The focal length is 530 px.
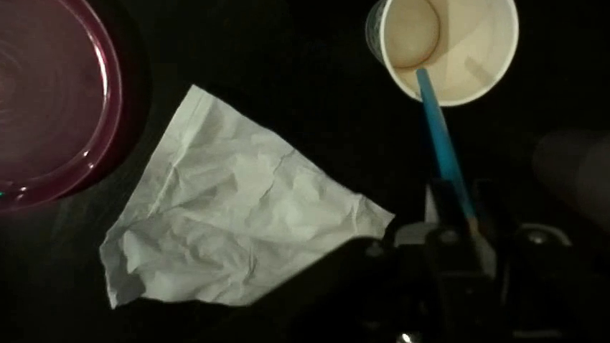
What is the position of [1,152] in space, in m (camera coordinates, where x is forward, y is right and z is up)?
(0.410, -0.218, 0.014)

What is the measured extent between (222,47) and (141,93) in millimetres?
70

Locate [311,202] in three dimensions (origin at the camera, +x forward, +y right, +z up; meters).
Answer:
(0.423, 0.005, -0.025)

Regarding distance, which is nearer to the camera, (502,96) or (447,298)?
(447,298)

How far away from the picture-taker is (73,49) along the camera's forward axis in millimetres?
397

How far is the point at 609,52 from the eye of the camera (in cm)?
43.5

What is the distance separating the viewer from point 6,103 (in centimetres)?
40.3

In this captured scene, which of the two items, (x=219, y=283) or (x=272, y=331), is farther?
(x=219, y=283)

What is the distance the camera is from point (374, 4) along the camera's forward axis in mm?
410

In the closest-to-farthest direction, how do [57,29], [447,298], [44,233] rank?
1. [447,298]
2. [57,29]
3. [44,233]

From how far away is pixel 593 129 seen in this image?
449 millimetres

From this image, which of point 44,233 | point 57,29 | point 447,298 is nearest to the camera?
point 447,298

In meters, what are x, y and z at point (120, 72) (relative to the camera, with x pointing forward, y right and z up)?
(0.386, -0.128, 0.070)

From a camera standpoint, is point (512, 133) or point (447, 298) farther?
point (512, 133)

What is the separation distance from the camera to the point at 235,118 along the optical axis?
40.4cm

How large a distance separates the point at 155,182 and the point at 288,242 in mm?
112

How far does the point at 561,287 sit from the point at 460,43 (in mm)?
305

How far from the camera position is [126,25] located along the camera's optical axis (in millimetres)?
400

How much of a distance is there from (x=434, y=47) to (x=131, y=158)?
0.811 ft

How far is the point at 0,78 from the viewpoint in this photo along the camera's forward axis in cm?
39.9

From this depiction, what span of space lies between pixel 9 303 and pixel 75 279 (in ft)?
0.17

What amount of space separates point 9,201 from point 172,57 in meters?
0.16

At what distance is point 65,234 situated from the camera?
0.43 m
